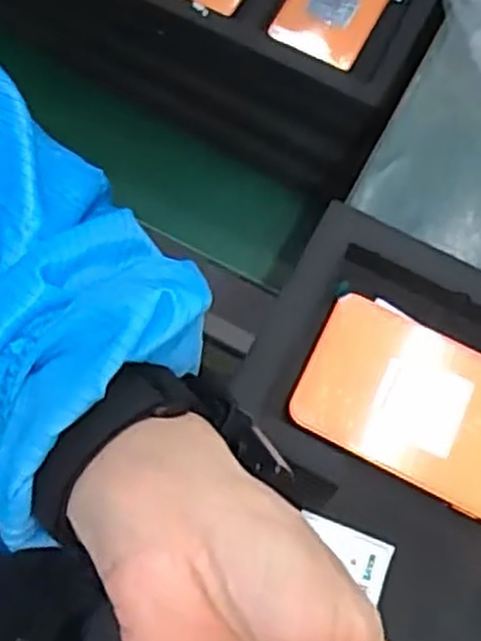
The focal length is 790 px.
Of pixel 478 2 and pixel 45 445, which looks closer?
pixel 45 445

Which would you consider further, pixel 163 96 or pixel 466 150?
pixel 163 96

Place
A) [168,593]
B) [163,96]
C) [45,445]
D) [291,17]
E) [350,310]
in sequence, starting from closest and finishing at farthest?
1. [168,593]
2. [45,445]
3. [350,310]
4. [291,17]
5. [163,96]

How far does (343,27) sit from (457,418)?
14.67 inches

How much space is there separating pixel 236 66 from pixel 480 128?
0.234 meters

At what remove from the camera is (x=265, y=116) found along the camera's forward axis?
66.8 centimetres

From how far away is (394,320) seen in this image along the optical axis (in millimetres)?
418

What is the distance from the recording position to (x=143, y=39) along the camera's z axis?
64.6 cm

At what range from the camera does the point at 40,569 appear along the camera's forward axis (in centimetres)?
47.6

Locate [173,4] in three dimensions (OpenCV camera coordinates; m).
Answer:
(-0.054, -0.257, 0.612)

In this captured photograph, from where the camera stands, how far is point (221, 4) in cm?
63.8

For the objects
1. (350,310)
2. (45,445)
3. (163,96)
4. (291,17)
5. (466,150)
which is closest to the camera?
(45,445)

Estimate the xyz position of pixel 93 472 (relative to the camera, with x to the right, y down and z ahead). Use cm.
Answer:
(-4.7, 4.7, 25.6)

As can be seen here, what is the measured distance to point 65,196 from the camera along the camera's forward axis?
0.351m

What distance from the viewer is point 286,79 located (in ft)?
2.045

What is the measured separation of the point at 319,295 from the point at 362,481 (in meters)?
0.096

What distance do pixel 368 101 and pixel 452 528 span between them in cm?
34.5

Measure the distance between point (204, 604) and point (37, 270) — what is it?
13.7 centimetres

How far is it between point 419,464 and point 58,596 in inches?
8.85

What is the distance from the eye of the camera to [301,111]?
2.129 feet

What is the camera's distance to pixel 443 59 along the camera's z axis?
0.488m

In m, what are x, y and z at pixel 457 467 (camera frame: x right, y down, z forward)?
(0.106, 0.070, 0.398)

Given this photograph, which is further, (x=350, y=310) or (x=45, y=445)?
(x=350, y=310)
